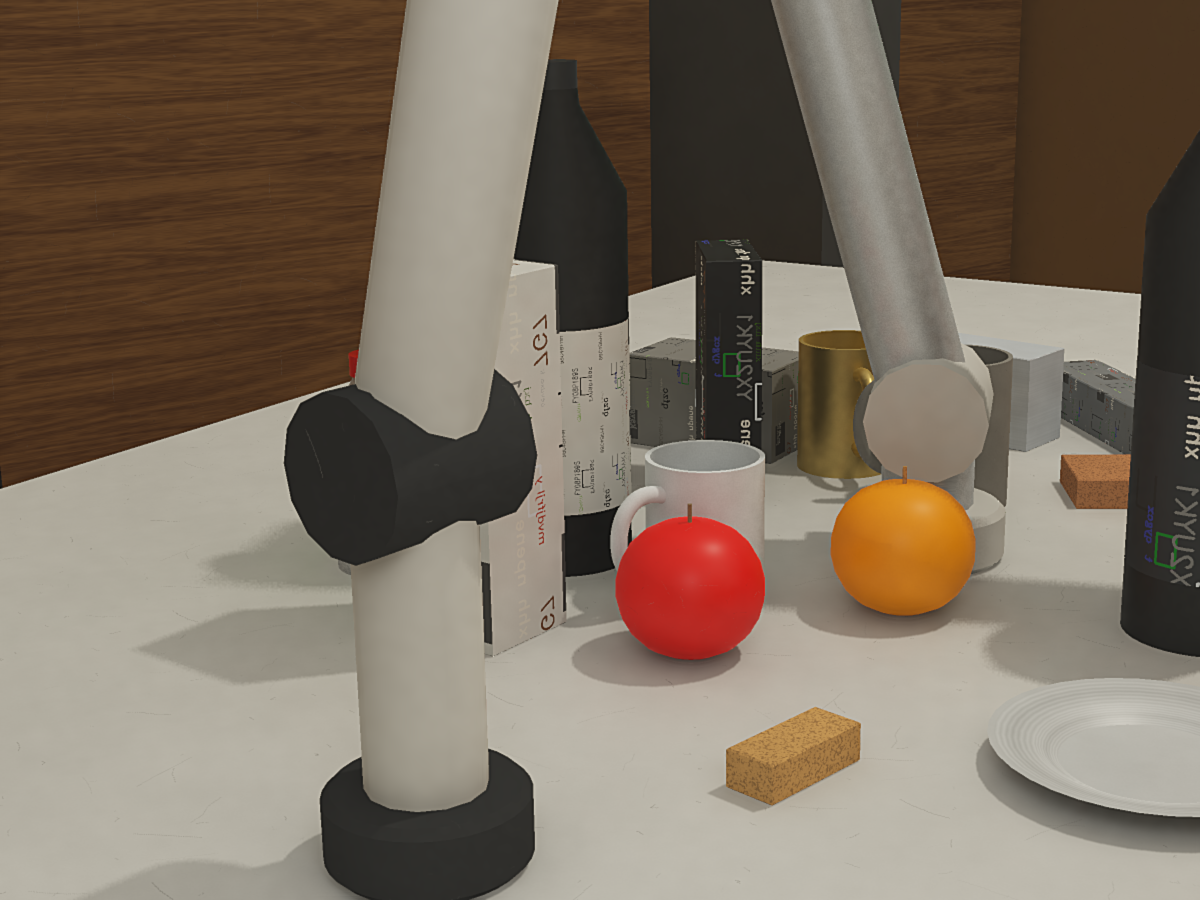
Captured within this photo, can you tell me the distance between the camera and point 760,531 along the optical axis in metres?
1.058

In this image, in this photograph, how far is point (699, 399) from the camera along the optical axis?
1.286 meters

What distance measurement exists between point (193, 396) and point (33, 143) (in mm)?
629

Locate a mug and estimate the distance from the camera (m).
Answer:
(831,403), 1.299 m

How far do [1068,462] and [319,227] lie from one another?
2886 millimetres

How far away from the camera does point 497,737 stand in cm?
89.3

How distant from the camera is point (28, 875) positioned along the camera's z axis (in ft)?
2.517

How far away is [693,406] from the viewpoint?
1.375 m

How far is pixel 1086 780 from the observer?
827mm

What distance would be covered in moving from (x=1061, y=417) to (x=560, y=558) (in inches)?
23.45

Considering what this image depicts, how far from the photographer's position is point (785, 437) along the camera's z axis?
4.479 ft

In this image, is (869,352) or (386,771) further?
(869,352)

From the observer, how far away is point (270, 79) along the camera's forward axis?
3.811m

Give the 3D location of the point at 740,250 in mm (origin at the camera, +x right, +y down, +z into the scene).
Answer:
(97, -138, 1242)

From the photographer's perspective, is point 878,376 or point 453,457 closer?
point 453,457

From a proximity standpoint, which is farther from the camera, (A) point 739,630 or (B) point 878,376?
(B) point 878,376

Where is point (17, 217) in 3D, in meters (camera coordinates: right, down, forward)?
(-1.155, -0.461, 3.572)

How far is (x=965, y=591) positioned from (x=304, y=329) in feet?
10.001
